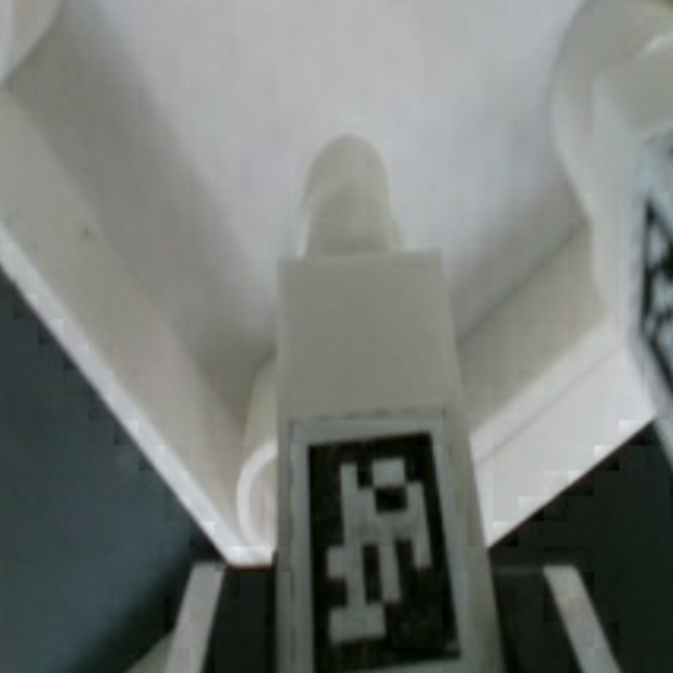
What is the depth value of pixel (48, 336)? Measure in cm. 17.2 centimetres
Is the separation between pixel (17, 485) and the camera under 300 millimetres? Yes
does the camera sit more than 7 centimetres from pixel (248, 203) Yes
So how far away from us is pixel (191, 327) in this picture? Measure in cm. 16.7 centimetres
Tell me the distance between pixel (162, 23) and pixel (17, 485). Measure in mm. 126 millimetres
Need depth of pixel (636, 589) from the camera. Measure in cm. 21.7 centimetres
